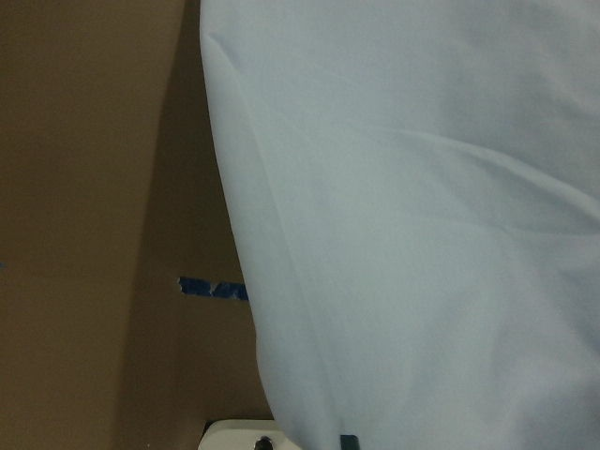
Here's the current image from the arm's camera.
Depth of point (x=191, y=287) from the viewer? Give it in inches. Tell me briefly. Approximately 10 inches.
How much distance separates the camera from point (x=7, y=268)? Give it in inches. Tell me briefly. Looks like 9 inches.
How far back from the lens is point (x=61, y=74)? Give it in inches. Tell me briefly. Roughly 9 inches.
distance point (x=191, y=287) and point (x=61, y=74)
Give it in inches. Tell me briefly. roughly 5 inches
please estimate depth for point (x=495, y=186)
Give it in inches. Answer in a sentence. That's 11 inches.
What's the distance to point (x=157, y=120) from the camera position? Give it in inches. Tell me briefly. 10 inches from the camera.
